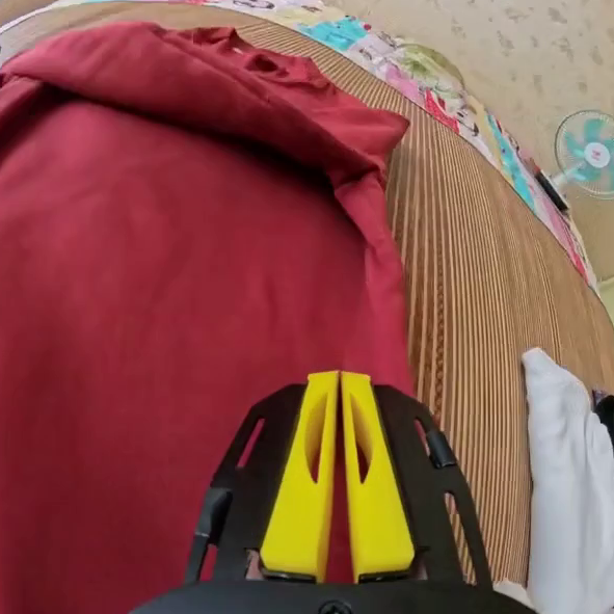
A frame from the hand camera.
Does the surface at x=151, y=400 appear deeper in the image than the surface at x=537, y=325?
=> nope
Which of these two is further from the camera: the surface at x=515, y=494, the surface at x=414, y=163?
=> the surface at x=414, y=163
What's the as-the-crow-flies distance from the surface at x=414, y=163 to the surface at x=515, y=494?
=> 39.9cm
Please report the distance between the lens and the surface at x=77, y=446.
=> 9.5cm
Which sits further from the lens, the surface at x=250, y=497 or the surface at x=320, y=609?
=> the surface at x=250, y=497
